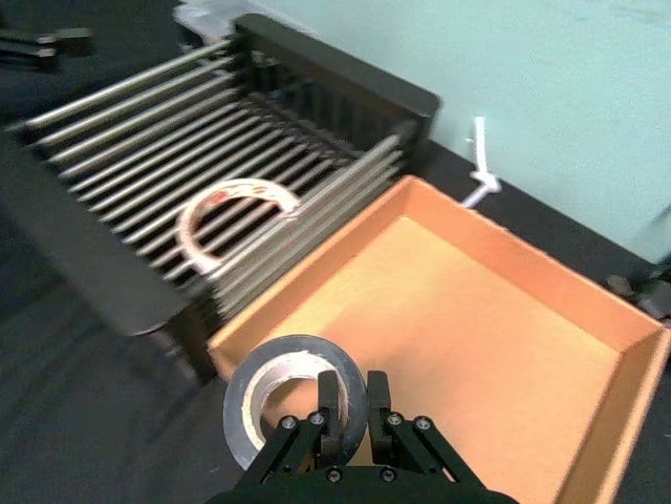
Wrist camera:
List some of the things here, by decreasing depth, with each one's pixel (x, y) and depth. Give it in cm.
1. white plastic hook: [489, 182]; 36.8 cm
2. black dish rack: [101, 181]; 34.6 cm
3. orange cardboard box: [543, 380]; 26.6 cm

